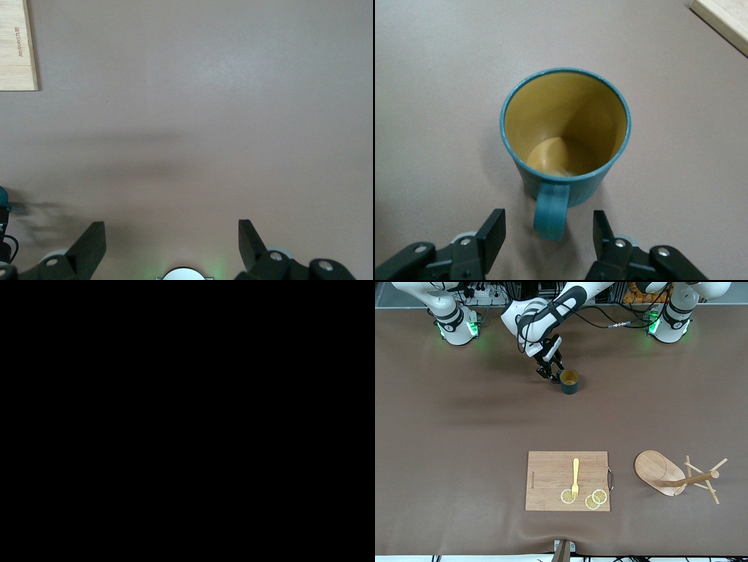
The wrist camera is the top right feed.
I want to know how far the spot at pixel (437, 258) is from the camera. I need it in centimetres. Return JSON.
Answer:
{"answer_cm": 10.8}
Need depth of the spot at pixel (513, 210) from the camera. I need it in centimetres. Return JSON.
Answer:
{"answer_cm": 20.7}
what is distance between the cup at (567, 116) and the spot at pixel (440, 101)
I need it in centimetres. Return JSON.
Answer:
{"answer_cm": 15.7}
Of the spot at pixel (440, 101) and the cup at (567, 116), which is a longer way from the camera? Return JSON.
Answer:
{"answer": "spot at pixel (440, 101)"}
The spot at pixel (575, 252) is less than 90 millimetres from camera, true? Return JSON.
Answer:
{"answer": false}
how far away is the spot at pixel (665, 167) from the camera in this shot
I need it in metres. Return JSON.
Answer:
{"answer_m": 0.232}
